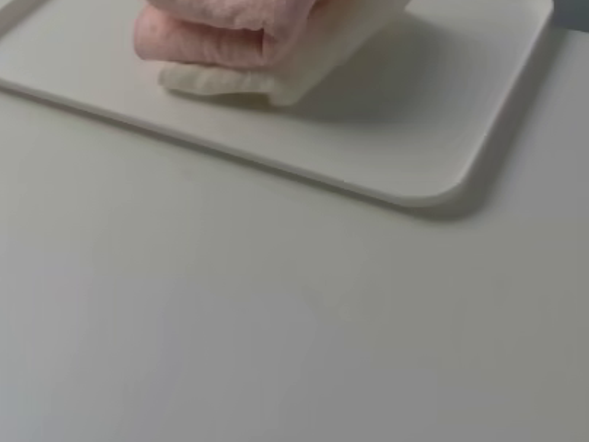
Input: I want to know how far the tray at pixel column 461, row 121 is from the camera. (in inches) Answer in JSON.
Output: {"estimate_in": 18.6}
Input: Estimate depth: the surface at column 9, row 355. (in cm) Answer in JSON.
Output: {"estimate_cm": 38.5}
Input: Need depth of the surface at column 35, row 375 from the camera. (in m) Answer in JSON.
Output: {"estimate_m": 0.377}
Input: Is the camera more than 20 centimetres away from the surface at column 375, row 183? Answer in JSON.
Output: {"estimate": true}
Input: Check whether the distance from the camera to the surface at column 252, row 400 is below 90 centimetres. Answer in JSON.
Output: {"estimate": true}
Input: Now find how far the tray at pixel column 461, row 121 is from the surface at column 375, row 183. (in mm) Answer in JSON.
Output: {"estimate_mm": 66}
